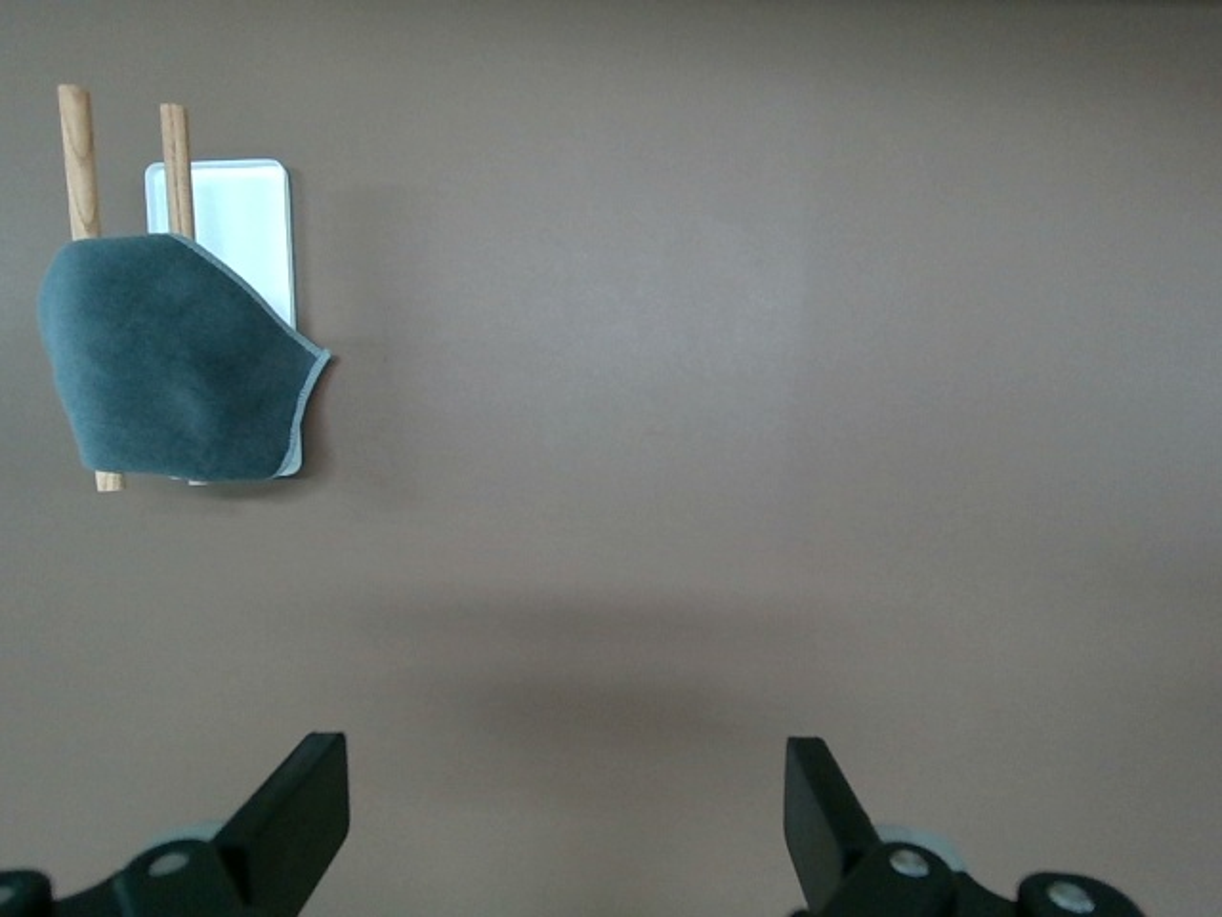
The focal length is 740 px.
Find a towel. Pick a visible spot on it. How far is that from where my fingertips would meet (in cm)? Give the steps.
Where the fingertips would meet: pixel (570, 746), depth ≈ 16.4 cm
Towel: pixel (184, 381), depth ≈ 45.7 cm
Forward = object depth − fingertip depth = 45.7 − 16.4 = 29.3 cm
Right of the fingertips ≈ -25.9 cm
Down from the fingertips ≈ -11.5 cm
Total distance = √(forward² + right² + down²) = √(29.3² + (-25.9)² + (-11.5)²) = 40.8 cm
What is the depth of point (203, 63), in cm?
55.2
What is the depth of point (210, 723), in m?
0.581
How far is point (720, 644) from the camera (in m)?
0.573
